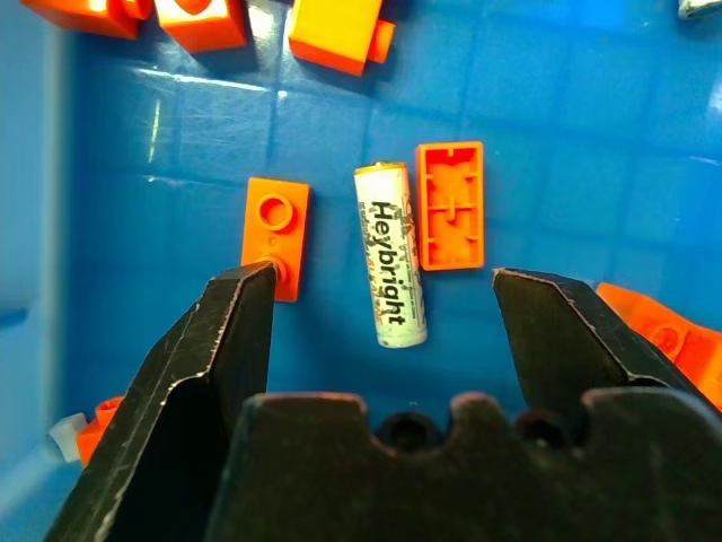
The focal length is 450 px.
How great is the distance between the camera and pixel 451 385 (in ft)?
0.438

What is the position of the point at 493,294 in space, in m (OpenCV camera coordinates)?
(0.041, 0.007, 0.131)

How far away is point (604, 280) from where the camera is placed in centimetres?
13.4

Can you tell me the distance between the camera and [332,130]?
12.3cm

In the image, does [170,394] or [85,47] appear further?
[85,47]

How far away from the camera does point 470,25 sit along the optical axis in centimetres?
12.1

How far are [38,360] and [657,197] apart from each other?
183mm

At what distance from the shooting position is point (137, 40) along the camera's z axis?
0.381 feet

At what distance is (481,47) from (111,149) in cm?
10.5

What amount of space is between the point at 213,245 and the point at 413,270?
5.6 centimetres

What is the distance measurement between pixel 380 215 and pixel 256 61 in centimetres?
5.4

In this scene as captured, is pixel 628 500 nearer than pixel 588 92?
Yes

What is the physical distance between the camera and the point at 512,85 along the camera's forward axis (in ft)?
0.408

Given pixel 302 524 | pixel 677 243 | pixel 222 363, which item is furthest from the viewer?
pixel 677 243

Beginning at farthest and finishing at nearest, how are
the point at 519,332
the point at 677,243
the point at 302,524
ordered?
the point at 677,243
the point at 519,332
the point at 302,524

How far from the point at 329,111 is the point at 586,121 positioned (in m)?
0.074

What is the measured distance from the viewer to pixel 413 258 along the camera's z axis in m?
0.120

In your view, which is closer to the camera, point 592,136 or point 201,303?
point 201,303

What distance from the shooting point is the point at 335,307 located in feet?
0.423

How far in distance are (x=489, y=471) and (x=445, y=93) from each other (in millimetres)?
103

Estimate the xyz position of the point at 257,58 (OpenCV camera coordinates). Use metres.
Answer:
(-0.026, -0.057, 0.119)

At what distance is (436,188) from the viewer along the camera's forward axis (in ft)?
0.396

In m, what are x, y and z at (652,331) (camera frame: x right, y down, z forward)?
(0.073, 0.015, 0.108)
